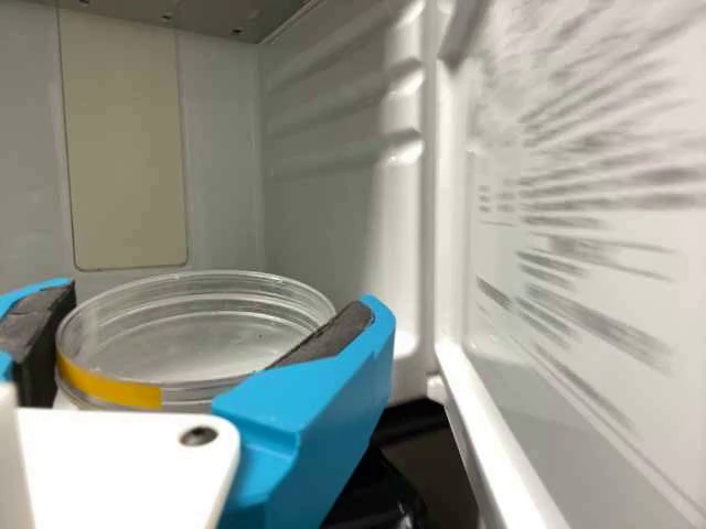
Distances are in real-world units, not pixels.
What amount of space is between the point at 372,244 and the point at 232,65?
261 mm

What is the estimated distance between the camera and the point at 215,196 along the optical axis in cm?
52.7

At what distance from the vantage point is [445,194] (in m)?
0.30

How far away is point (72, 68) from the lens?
43.3 cm

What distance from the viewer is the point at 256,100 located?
51.5 cm

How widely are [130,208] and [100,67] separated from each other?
12.8cm

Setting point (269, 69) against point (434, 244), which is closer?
point (434, 244)

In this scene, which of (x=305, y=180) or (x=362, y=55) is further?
(x=305, y=180)

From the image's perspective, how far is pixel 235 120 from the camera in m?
0.52

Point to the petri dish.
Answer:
(199, 343)

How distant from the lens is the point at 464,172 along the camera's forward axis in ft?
0.94

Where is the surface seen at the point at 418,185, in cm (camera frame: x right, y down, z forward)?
(4.2, -5.0, 31.5)

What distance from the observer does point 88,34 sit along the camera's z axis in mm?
428

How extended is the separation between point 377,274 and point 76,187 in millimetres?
294

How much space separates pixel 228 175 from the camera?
1.735ft

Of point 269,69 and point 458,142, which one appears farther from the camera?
point 269,69

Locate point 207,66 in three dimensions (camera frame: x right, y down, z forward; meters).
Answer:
(-0.141, -0.193, 0.487)

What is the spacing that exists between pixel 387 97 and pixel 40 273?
0.34 meters
